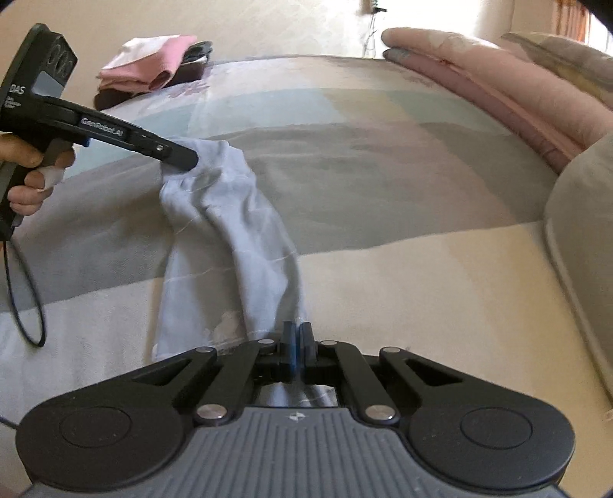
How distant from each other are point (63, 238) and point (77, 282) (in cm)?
9.5

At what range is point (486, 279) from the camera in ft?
0.648

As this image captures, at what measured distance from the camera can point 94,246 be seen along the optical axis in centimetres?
23.4

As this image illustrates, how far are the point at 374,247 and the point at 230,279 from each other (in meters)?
0.114

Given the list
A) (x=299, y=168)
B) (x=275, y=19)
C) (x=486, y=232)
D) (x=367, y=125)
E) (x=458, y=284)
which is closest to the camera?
(x=458, y=284)

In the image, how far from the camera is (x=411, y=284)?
19.9 cm

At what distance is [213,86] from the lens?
59.4cm

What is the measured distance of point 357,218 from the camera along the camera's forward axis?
24.4 centimetres

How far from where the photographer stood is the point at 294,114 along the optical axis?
0.415m

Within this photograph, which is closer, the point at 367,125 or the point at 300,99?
the point at 367,125

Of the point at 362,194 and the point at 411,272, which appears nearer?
the point at 411,272

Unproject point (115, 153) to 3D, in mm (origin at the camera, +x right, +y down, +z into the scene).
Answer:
(-305, -185, 378)

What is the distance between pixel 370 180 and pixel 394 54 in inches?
28.75

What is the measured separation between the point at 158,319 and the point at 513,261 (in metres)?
0.295

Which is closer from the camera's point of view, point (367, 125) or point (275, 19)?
point (367, 125)

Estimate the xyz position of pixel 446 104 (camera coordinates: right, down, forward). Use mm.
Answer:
(325, -352, 494)

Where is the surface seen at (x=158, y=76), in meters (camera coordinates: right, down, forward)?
(-0.345, -0.461, 0.525)

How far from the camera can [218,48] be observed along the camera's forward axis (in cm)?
108.2

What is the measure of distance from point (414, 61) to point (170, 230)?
797 millimetres

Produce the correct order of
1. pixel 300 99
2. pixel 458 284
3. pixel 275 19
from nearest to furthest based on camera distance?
pixel 458 284
pixel 300 99
pixel 275 19

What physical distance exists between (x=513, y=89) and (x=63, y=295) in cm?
74.7

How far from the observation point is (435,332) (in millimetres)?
173

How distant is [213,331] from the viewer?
15.6 centimetres
